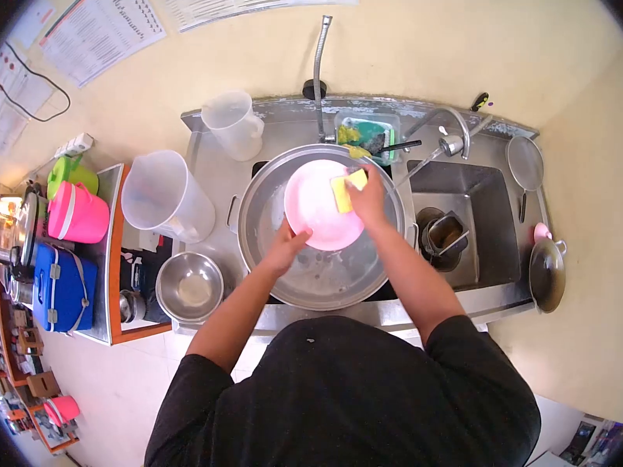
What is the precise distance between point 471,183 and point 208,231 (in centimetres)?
114.9

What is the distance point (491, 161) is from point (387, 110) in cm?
49.5

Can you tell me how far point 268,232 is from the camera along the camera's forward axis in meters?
0.823

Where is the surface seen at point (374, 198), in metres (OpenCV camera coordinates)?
(0.131, -0.074, 0.487)

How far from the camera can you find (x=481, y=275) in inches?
35.32

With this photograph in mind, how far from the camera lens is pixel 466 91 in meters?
0.609

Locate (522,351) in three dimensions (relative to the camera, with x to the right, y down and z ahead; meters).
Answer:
(1.321, 0.752, 0.919)

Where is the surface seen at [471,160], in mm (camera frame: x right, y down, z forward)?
(631, -291, 764)

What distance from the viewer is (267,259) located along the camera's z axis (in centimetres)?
44.8

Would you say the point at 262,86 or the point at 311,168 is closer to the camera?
the point at 311,168

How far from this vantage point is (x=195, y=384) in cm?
26.6

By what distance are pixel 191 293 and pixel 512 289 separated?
3.757 ft

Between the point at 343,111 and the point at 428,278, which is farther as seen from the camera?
the point at 343,111

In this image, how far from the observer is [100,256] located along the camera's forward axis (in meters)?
0.692

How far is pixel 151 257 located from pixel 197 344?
4.861ft

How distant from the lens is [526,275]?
2.187 ft

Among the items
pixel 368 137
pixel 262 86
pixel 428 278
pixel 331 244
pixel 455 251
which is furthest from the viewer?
pixel 455 251

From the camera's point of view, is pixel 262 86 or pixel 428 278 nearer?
pixel 428 278

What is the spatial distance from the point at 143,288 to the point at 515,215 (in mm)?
2148

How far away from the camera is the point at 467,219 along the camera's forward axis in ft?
3.272

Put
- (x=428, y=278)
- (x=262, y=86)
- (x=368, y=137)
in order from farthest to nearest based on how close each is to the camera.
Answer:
(x=368, y=137), (x=262, y=86), (x=428, y=278)

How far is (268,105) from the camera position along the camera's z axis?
0.685 m

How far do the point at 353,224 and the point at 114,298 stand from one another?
98.9cm
